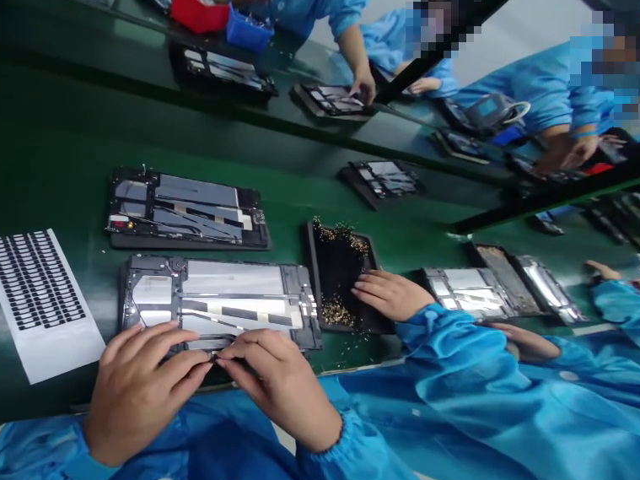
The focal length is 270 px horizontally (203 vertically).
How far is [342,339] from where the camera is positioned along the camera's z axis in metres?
0.42

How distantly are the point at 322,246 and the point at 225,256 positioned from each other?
0.19m

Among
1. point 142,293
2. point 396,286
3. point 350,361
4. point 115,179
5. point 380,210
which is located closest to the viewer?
point 142,293

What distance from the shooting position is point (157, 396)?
6.41 inches

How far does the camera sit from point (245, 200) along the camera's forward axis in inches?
17.82

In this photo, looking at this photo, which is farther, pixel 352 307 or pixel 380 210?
pixel 380 210

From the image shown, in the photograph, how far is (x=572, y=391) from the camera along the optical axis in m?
0.40

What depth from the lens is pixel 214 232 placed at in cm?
37.9

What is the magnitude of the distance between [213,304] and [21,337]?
0.669 ft

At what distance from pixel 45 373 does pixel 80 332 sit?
0.06 metres

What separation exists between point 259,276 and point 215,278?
0.06m

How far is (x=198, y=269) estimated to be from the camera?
28.9cm

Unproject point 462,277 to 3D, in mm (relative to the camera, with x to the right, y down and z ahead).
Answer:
(289, 117, 730)

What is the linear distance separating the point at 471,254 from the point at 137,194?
2.710 ft

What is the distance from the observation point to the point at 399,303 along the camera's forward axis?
457mm

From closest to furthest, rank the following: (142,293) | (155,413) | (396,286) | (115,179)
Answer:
(155,413)
(142,293)
(115,179)
(396,286)

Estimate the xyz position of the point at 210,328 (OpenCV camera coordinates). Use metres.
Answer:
(-0.115, 0.130, 0.262)

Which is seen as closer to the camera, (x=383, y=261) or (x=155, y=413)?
(x=155, y=413)

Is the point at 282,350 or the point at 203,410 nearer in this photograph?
the point at 282,350

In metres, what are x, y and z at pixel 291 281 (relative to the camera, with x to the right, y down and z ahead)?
(-0.039, 0.076, 0.370)

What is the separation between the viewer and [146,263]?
0.823 ft

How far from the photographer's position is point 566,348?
69.2cm

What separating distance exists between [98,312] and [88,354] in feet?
0.20
